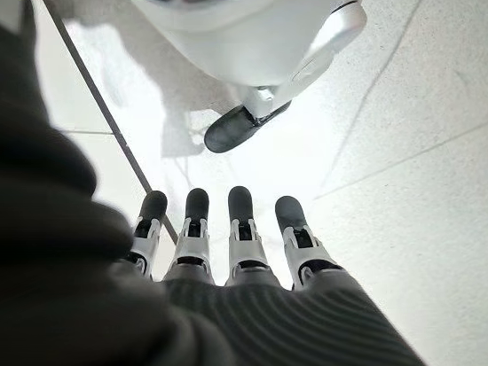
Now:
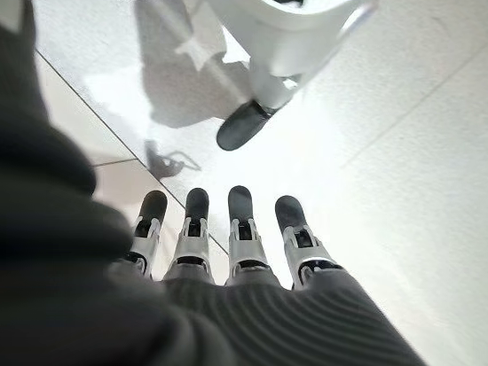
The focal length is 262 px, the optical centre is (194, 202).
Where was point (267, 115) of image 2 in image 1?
[257, 123]
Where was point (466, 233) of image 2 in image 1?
[423, 296]
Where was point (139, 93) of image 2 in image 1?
[136, 69]
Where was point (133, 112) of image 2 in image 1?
[125, 87]
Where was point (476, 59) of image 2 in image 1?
out of view
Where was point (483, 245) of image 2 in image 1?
[437, 312]
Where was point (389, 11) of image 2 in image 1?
[412, 51]
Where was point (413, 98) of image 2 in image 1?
[411, 148]
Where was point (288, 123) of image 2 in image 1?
[277, 140]
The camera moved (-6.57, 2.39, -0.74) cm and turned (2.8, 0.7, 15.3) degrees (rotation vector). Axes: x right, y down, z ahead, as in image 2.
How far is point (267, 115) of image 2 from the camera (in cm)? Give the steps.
Match in image 1: (257, 123)
Lens distortion: small
Corrected for the turn = (257, 123) rotated by (-2.8, -0.7, -15.3) degrees = (232, 124)
Parallax in x = 232 - 267 = -35 px
Pixels from centre = 232 - 194 = 38 px
Depth = (focal length * move right - pixels from centre * move ahead) / parallax = (262 * (-6.57) - 38 * (-0.74)) / (-35) = (-1721.34 - (-28.12)) / (-35) = -1693.22 / (-35) = 48.4 cm
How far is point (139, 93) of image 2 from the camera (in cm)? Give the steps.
Match in image 1: (136, 69)
Lens distortion: small
Corrected for the turn = (136, 69) rotated by (-2.8, -0.7, -15.3) degrees = (103, 104)
Parallax in x = 103 - 139 = -36 px
Pixels from centre = 103 - 194 = -91 px
Depth = (focal length * move right - pixels from centre * move ahead) / parallax = (262 * (-6.57) - (-91) * (-0.74)) / (-36) = (-1721.34 - 67.34) / (-36) = -1788.68 / (-36) = 49.7 cm
